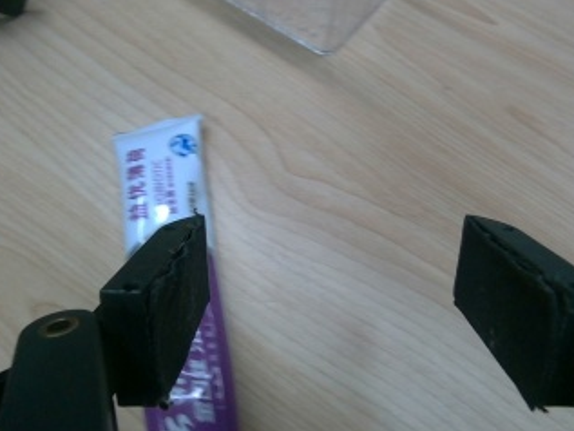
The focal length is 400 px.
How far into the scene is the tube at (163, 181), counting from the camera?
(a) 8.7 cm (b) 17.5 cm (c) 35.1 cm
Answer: b
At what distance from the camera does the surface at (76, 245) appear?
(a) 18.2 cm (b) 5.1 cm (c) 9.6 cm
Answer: a
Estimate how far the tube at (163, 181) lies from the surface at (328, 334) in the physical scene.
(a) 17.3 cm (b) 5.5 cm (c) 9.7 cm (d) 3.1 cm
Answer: c
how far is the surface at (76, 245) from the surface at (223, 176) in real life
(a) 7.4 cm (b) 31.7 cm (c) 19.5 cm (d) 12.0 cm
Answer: a
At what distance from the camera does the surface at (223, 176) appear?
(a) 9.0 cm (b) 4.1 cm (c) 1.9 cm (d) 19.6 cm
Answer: d
